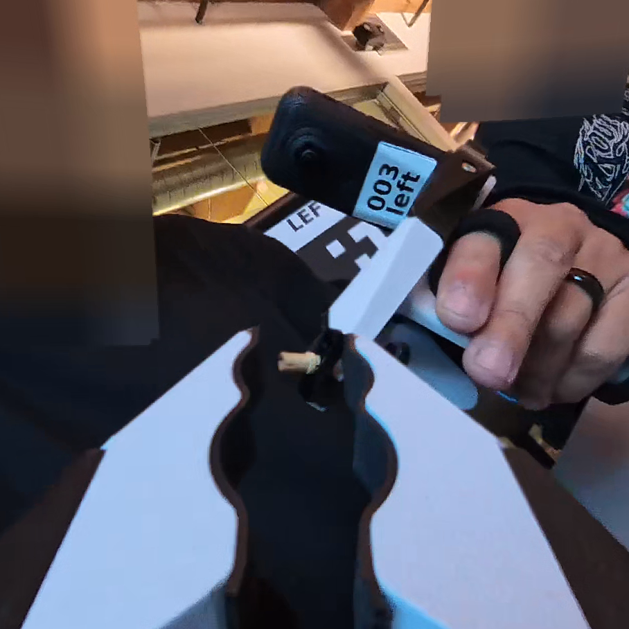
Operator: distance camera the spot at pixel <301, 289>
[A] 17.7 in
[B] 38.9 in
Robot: [A] 17.7 in
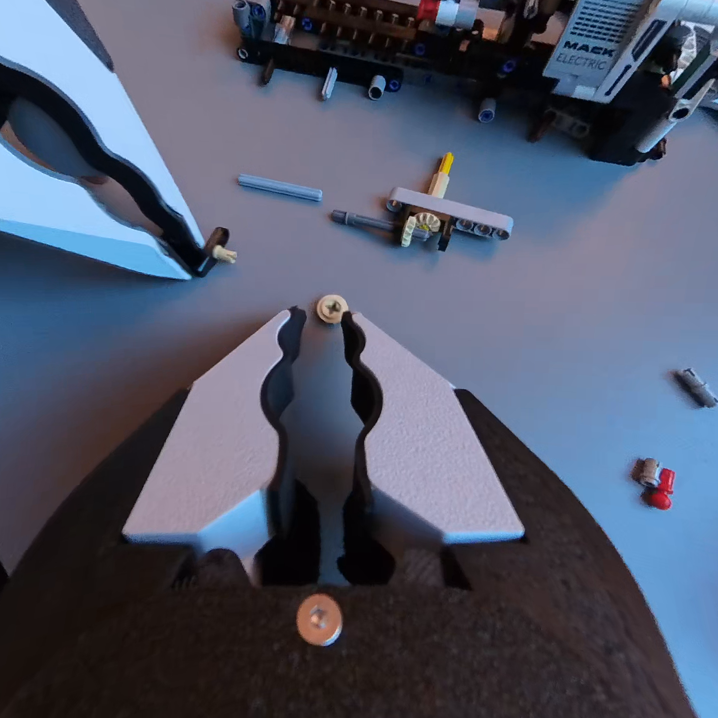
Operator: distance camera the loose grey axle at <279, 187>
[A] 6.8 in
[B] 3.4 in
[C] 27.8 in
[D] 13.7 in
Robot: [A] 6.8 in
